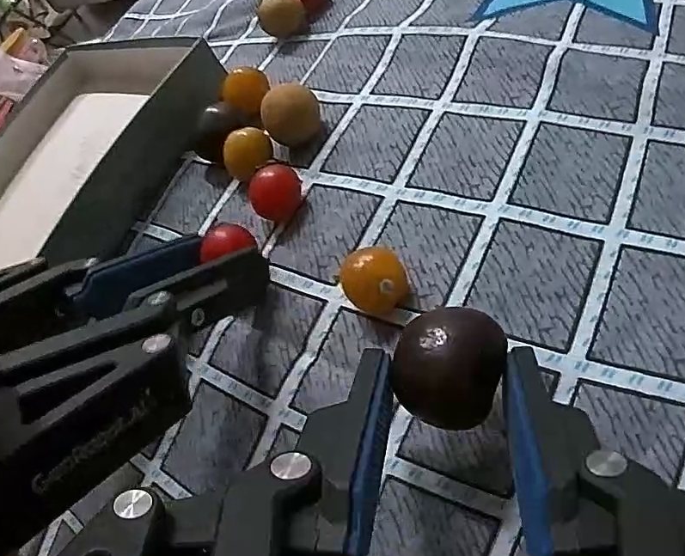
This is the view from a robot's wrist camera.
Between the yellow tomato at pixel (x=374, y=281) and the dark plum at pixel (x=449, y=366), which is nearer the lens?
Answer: the dark plum
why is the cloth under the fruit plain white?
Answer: It isn't plain white, it's grey with a grid of pale lines.
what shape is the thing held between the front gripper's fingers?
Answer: It's round, roughly a ball.
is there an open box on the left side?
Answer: Yes, there is.
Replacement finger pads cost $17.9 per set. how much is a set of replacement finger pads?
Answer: A set costs $17.9.
